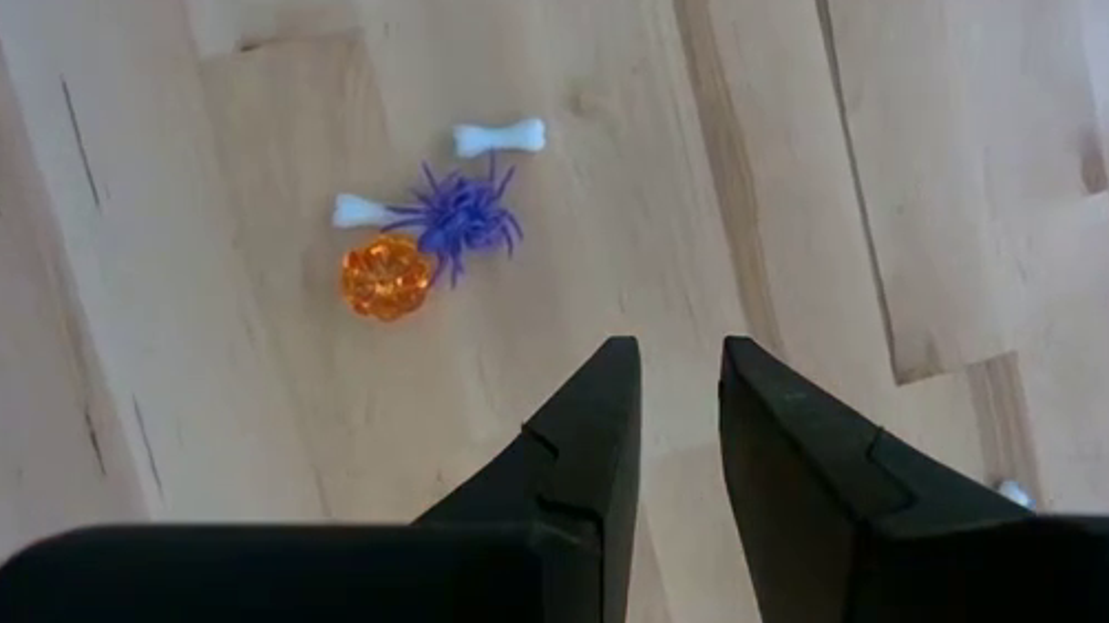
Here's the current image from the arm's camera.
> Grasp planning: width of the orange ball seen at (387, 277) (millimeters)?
24 millimeters
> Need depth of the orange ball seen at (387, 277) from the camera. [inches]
7.6 inches
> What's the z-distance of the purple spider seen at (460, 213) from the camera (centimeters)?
19.8 centimeters
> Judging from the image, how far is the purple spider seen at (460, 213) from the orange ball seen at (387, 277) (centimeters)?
2.6 centimeters
